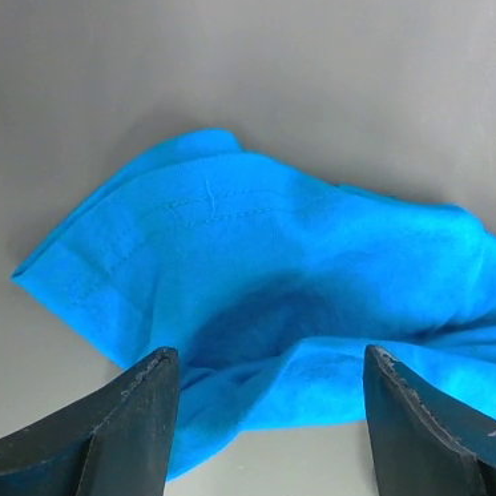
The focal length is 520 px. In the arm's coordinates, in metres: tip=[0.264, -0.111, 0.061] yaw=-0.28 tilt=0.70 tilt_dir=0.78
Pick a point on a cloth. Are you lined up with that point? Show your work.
Cloth: pixel (216, 253)
Spot straight below the gripper: (234, 325)
Error right in the picture ≈ -0.010 m
Error up in the picture ≈ 0.029 m
Picture right, in the arm's axes = (cos(yaw), sin(yaw)) = (cos(-0.28), sin(-0.28)) = (0.961, -0.276)
Picture up, in the arm's axes = (-sin(yaw), cos(yaw)) = (0.276, 0.961)
Move = error right × picture right + error up × picture up = -0.010 × (0.961, -0.276) + 0.029 × (0.276, 0.961) = (-0.002, 0.031) m
Target = tip + move = (0.264, -0.111) + (-0.002, 0.031) = (0.262, -0.080) m
Distance to move = √((-0.002)² + 0.031²) = 0.031 m
Lined up (within 0.02 m)? 0.031 ≥ 0.02, so no
